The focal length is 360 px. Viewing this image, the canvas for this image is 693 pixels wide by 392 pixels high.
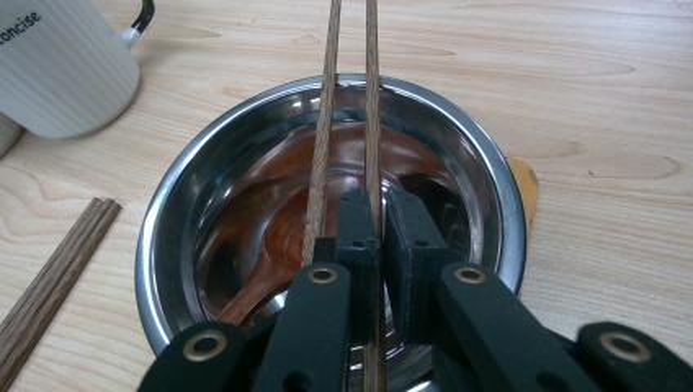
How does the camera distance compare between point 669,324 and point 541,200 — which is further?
point 541,200

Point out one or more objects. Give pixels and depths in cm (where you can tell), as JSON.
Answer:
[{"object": "shiny metal bowl", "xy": [489, 175], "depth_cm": 12.3}, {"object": "brown wooden spoon", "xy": [273, 258]}]

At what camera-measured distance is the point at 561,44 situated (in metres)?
0.213

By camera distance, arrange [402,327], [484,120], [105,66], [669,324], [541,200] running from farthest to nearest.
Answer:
1. [105,66]
2. [484,120]
3. [541,200]
4. [669,324]
5. [402,327]

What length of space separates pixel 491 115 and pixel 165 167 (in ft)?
0.632

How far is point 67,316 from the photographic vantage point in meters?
0.176

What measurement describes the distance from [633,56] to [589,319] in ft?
0.516

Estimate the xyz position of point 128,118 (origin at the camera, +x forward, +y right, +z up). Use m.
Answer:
(0.242, -0.149, 0.053)

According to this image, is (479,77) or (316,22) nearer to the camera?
(479,77)

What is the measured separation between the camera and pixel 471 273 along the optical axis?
2.79 inches

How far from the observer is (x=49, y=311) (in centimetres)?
17.6

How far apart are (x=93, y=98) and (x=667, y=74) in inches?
13.22

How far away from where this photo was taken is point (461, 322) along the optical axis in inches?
2.38

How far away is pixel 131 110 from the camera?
0.246 meters

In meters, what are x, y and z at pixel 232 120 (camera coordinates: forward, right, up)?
(0.155, -0.049, 0.033)

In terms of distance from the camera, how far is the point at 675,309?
0.137 m

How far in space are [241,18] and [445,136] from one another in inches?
8.62

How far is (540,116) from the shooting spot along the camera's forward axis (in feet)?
0.625
